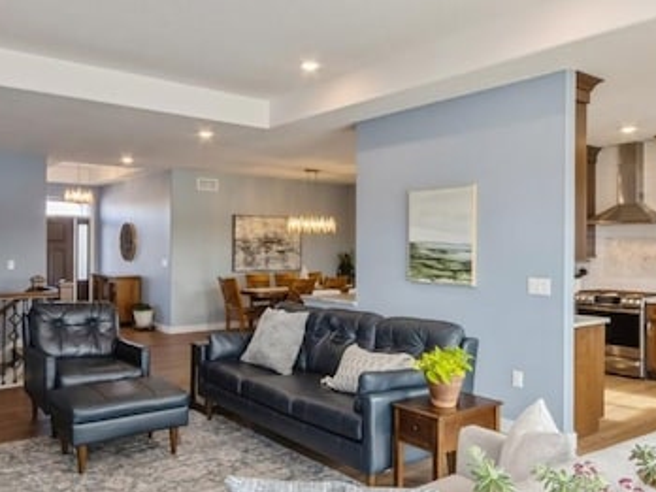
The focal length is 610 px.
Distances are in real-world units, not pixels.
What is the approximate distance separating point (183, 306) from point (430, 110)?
571cm

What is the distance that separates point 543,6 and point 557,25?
15 cm

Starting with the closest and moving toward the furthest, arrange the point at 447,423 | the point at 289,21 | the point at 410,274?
the point at 447,423
the point at 289,21
the point at 410,274

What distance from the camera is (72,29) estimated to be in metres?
3.98

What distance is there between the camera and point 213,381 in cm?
473

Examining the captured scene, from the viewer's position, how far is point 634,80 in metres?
4.59

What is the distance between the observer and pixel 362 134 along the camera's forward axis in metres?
5.84

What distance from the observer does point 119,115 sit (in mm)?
5445

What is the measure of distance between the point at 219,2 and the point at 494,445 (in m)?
2.86

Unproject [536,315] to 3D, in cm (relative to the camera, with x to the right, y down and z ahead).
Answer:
(146, 49, 442)

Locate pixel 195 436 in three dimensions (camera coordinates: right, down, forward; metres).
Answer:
(-0.99, 1.40, 4.44)

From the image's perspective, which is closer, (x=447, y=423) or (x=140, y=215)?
(x=447, y=423)

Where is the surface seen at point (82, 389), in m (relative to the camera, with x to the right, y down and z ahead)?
(-1.68, 0.97, 4.02)

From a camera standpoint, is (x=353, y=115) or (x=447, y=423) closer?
(x=447, y=423)

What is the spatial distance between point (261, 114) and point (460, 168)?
2.20 metres

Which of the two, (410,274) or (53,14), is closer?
(53,14)

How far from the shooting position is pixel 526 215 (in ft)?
14.7

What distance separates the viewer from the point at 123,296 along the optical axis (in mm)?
9979

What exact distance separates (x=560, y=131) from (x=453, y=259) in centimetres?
127

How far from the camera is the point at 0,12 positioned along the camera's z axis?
3.65 meters

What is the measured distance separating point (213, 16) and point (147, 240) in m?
6.72

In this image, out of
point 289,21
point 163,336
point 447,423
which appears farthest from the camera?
point 163,336

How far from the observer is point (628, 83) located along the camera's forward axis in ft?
15.4
